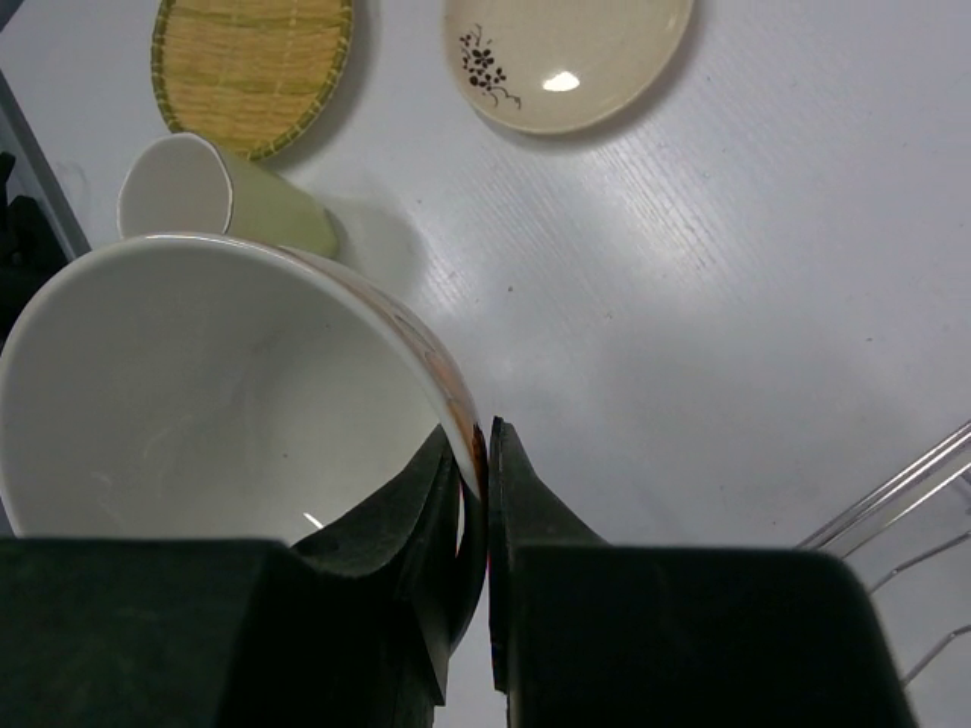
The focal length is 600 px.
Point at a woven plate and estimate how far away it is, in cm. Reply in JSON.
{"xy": [245, 69], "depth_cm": 43.6}
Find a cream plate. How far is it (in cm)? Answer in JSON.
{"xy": [548, 67], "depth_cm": 36.3}
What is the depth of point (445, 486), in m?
0.102
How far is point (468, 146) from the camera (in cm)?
38.3
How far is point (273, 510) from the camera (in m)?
0.182
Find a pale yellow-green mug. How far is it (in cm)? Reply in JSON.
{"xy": [187, 185], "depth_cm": 34.9}
